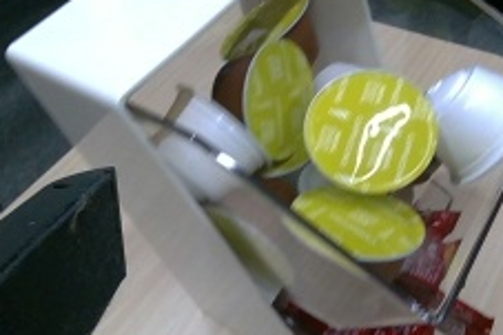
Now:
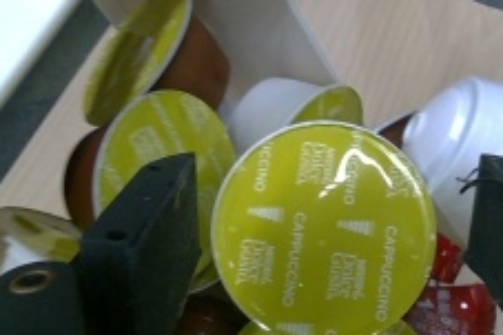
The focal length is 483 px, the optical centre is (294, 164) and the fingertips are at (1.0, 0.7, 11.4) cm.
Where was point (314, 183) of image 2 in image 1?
[370, 102]
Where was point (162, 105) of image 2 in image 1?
[285, 48]
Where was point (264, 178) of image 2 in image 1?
[342, 95]
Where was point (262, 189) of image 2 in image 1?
[339, 100]
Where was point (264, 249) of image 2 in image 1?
[334, 133]
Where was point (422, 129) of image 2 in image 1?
[436, 91]
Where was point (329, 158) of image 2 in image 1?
[381, 91]
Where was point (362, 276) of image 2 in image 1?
[390, 157]
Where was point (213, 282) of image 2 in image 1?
[286, 171]
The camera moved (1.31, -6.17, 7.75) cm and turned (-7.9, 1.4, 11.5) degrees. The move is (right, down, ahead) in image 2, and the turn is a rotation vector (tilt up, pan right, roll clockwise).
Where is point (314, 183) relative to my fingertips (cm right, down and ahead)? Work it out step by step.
Same point in image 1: (370, 102)
Lens distortion: small
Corrected for the turn = (370, 102) rotated by (7.9, -1.4, -11.5) degrees = (339, 20)
Shift in y = 20 - 183 = -163 px
Pixels from centre = 20 - 164 = -144 px
Depth = (focal length · move down - pixels from centre · move ahead) / shift = (483 · (-6.17) - (-144) · 7.75) / (-163) = (-2980.11 - (-1116)) / (-163) = -1864.11 / (-163) = 11.4 cm
Right of the camera = (x - centre x) · depth / focal length = (314 - 294) · 11.4 / 483 = 0.5 cm
Down from the camera = (y - centre y) · depth / focal length = (183 - 164) · 11.4 / 483 = 0.4 cm
From the fingertips = (right, down, depth) - fingertips = (0.5, 0.4, 11.4) - (1.0, 0.7, 11.4) = (-0.5, -0.3, 0.0) cm
Between the fingers? yes
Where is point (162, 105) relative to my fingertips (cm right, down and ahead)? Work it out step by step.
Same point in image 1: (285, 48)
Lens distortion: small
Corrected for the turn = (285, 48) rotated by (7.9, -1.4, -11.5) degrees = (242, -19)
Shift in y = -19 - 105 = -124 px
Pixels from centre = -19 - 164 = -183 px
Depth = (focal length · move down - pixels from centre · move ahead) / shift = (483 · (-6.17) - (-183) · 7.75) / (-124) = (-2980.11 - (-1418.25)) / (-124) = -1561.86 / (-124) = 12.6 cm
Right of the camera = (x - centre x) · depth / focal length = (162 - 294) · 12.6 / 483 = -3.4 cm
Down from the camera = (y - centre y) · depth / focal length = (105 - 164) · 12.6 / 483 = -1.5 cm
From the fingertips = (right, down, depth) - fingertips = (-3.4, -1.5, 12.6) - (1.0, 0.7, 11.4) = (-4.4, -2.2, 1.2) cm
Between the fingers? no
